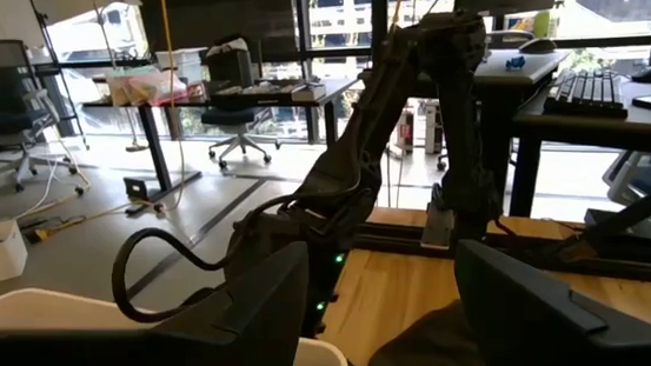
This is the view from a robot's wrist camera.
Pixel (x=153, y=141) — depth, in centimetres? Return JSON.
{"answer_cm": 273.4}
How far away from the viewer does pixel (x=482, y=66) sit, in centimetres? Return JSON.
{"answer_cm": 96.4}
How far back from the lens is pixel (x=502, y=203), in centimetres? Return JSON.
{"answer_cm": 65.3}
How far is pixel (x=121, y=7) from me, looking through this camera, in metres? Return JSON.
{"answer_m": 3.448}
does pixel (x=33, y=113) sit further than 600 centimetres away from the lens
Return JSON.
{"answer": false}
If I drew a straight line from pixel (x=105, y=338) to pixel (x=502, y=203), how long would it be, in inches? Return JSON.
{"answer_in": 27.5}
